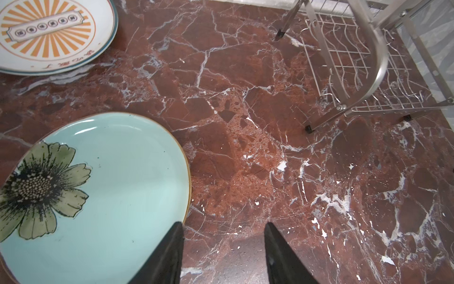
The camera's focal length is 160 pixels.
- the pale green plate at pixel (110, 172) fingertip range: 7.6 in.
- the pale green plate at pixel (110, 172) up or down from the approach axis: Down.
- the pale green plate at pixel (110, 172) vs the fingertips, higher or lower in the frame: Higher.
